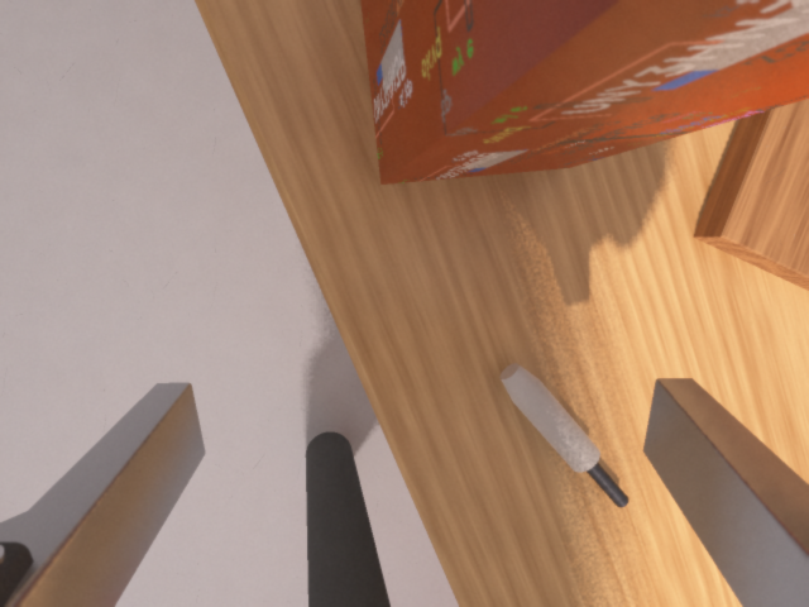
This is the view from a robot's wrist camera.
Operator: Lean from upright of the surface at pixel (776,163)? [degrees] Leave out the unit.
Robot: 90
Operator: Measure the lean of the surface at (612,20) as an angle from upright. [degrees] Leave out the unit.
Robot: 0
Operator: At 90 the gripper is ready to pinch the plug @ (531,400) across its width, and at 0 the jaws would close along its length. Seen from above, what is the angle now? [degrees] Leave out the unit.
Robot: 49
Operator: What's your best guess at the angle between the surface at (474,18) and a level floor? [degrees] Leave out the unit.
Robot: 90
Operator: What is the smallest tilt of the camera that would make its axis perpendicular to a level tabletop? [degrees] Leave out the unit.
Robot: 13
